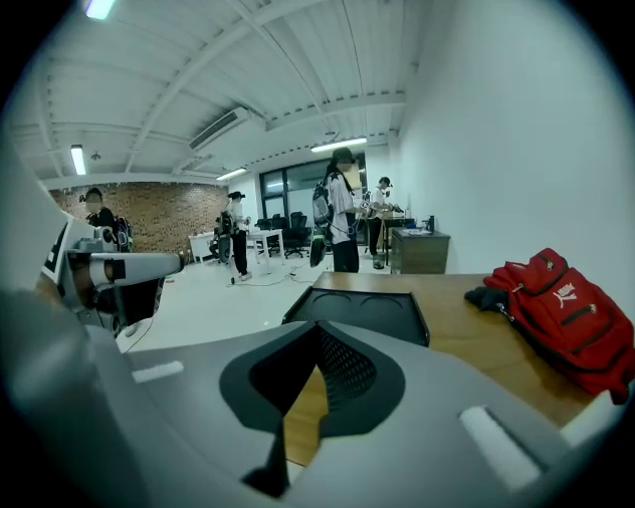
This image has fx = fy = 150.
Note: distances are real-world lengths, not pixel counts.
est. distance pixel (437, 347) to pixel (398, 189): 343 cm
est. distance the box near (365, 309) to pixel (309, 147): 431 cm
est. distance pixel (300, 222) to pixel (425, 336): 369 cm
